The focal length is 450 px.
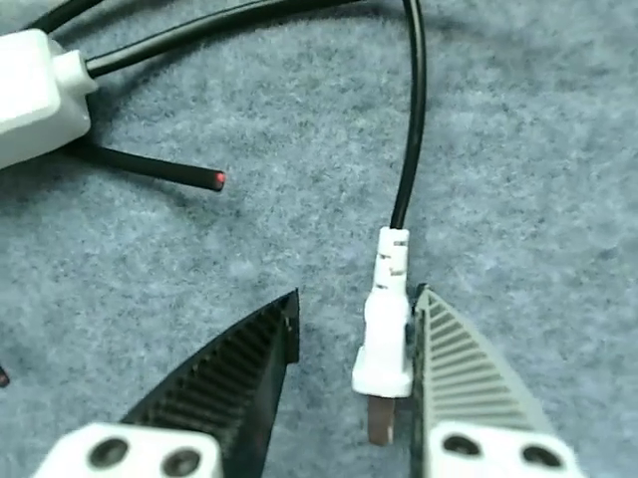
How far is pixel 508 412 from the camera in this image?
0.082 meters

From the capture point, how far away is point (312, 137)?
0.125 metres

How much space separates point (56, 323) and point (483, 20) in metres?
0.153

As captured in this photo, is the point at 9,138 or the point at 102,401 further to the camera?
the point at 102,401

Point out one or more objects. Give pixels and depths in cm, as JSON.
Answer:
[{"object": "white two-prong plug", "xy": [388, 334], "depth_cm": 11.3}, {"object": "outlet socket", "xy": [30, 95], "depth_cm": 11.8}]

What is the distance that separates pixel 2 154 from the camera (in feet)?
0.407

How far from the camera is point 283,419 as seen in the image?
0.434 ft

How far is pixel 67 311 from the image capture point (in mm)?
143

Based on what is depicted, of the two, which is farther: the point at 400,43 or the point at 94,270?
the point at 94,270

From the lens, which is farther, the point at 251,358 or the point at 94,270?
the point at 94,270

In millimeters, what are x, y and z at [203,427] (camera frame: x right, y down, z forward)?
(-21, 34, 81)

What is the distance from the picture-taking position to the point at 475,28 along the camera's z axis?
0.115 metres

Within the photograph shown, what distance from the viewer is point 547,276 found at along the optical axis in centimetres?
11.6

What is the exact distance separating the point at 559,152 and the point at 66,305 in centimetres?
15.0

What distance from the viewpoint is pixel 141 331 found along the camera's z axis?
139 millimetres

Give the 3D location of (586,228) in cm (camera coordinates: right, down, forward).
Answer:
(6.7, -0.2, 11.3)

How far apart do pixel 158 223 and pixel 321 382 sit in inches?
2.66
